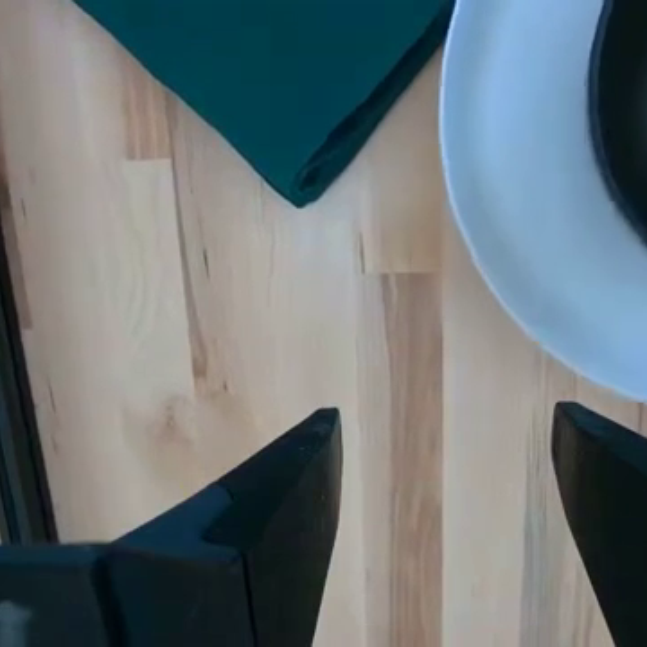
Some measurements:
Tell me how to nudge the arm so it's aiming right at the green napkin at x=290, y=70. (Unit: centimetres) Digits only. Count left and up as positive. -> [5.3, 7.5]
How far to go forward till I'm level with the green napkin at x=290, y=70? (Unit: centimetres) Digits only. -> 17.3
